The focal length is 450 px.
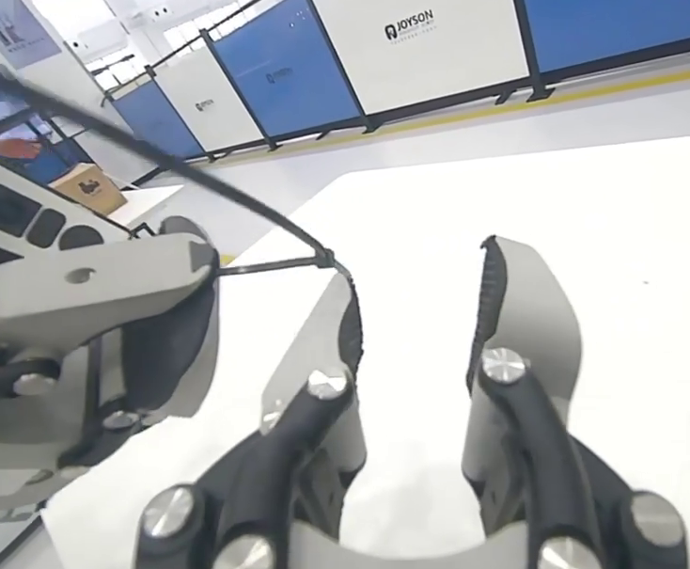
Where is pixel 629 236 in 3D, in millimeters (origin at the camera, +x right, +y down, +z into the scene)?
(232, -38, 308)

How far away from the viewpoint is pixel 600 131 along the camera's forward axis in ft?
5.154

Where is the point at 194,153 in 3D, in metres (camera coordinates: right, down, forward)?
(-1.279, -1.157, 4.096)

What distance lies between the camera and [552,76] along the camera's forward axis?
2057 mm

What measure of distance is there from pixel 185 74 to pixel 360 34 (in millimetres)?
1588

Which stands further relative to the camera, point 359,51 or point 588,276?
point 359,51

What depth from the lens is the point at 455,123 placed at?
7.519 feet

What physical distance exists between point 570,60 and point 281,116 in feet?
6.644

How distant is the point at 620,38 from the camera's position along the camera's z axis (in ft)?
5.794

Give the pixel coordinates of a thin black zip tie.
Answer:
[274,263]

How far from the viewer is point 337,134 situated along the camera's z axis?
311.2 cm

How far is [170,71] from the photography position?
353.9cm

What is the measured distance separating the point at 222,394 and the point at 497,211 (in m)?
0.330

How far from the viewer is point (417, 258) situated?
1.446 ft

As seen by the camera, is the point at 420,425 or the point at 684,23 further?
the point at 684,23

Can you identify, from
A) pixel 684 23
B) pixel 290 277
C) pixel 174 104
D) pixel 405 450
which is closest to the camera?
pixel 405 450

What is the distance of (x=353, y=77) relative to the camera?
2.773 m

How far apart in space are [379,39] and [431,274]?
253.0 cm
